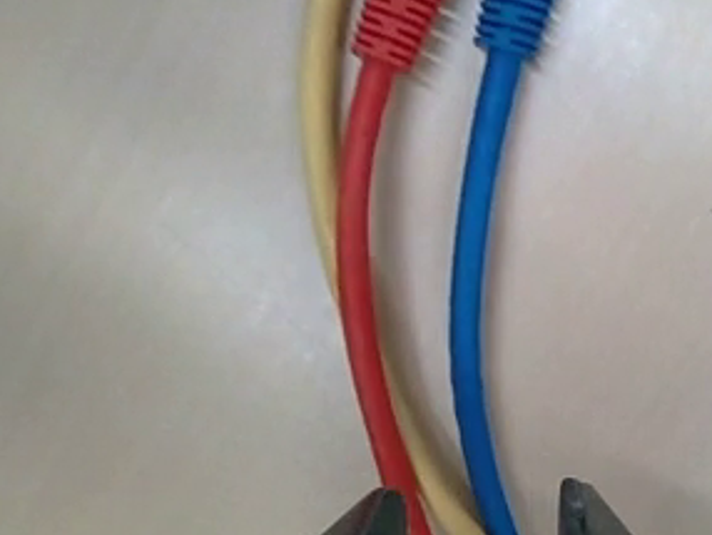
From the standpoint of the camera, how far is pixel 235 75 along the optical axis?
195 millimetres

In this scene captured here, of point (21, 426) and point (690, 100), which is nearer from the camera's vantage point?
point (690, 100)

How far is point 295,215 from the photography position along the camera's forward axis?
7.68 inches

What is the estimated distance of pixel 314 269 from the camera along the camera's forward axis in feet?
0.640

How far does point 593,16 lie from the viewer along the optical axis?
7.00 inches

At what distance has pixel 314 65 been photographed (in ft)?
0.607

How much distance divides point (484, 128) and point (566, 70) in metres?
0.020

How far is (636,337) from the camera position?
7.14 inches

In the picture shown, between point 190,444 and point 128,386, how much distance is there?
0.017 metres

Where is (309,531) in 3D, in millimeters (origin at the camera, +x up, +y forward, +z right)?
(-54, 201, -9)

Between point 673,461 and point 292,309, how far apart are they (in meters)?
0.080

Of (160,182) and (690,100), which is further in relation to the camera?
(160,182)

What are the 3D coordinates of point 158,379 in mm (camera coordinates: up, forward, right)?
(-23, 205, -39)

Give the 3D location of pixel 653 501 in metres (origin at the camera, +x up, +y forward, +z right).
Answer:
(-0.045, 0.183, 0.058)

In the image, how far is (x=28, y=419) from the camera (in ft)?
0.700

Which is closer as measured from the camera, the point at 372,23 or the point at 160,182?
the point at 372,23

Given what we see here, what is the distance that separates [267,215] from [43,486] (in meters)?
0.076

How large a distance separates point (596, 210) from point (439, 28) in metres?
0.044

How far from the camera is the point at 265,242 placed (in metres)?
0.197

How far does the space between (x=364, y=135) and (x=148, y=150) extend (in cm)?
4.6

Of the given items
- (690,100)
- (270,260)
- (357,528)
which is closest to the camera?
(357,528)

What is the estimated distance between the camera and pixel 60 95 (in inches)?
8.02

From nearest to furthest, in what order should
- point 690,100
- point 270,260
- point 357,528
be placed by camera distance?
point 357,528 < point 690,100 < point 270,260
